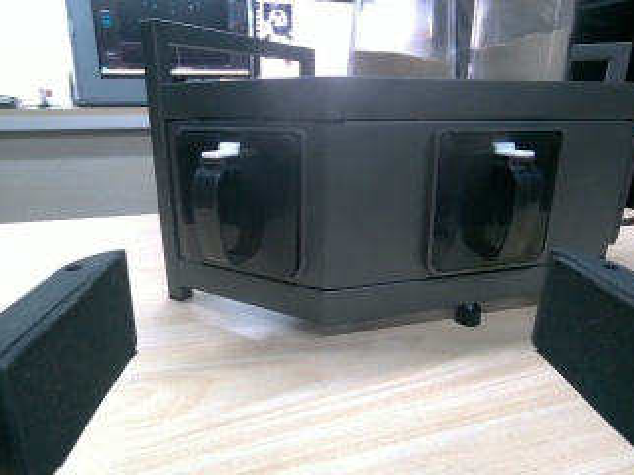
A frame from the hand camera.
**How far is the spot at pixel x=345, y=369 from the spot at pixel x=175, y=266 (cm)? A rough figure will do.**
15 cm

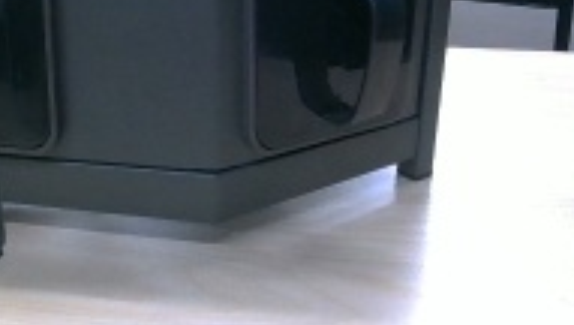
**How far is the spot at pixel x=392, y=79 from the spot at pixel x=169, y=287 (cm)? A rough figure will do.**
10 cm

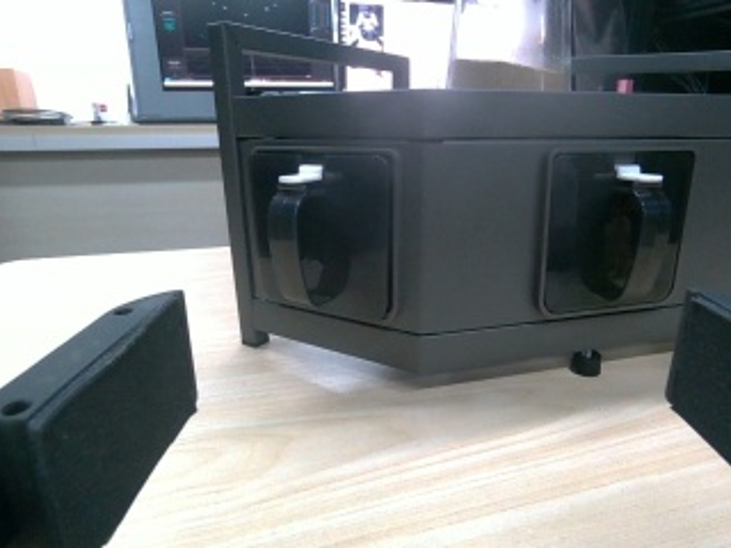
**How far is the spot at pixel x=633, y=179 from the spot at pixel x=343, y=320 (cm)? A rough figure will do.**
16 cm

